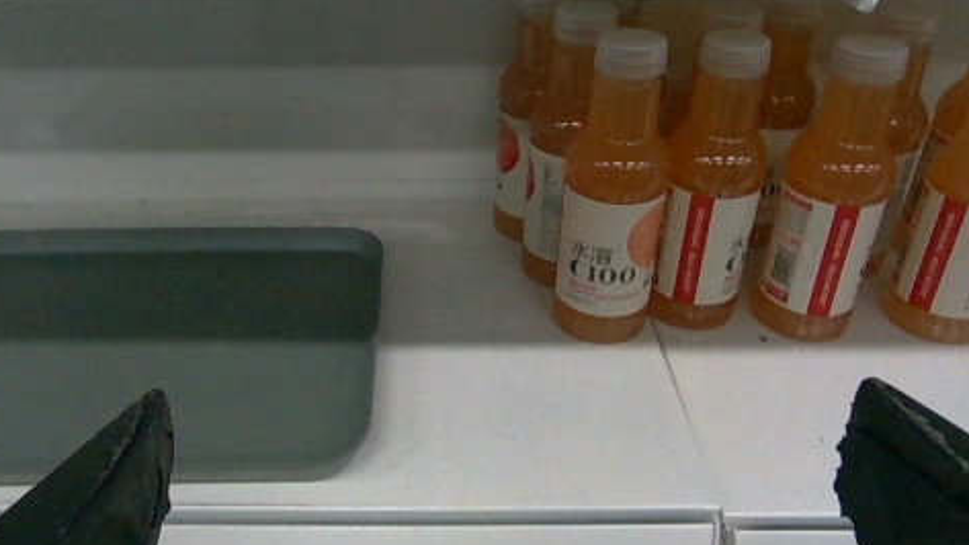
**Find any bottles. Give the pixel, then the depth in millimeters. Not visible? Then just say unknown.**
(724,201), 504 millimeters

